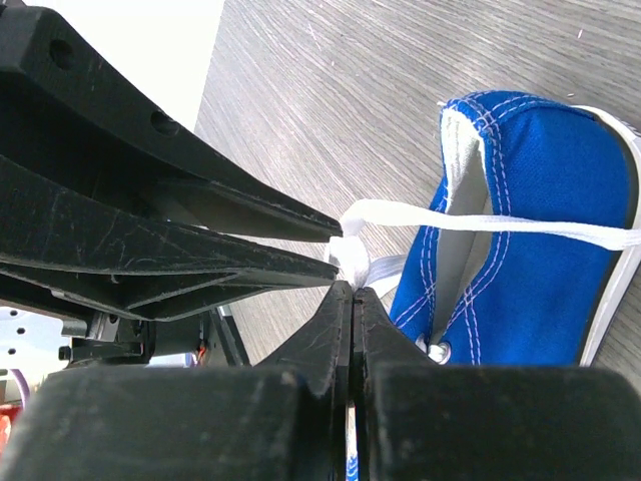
Prompt: Which object lies further away from the lens, the spot at (20, 62) or the spot at (50, 362)?
Response: The spot at (50, 362)

Prompt: Which object lies further away from the lens, the spot at (72, 201) or the spot at (541, 371)?
Response: The spot at (72, 201)

Prompt: Which object lies further away from the lens, the spot at (435, 299) or the spot at (210, 23)?
Response: The spot at (210, 23)

Prompt: depth of the spot at (487, 23)
Response: 20.8 cm

Prompt: Report the point-to-point distance between the spot at (210, 23) and the spot at (541, 371).
Response: 64.0 cm

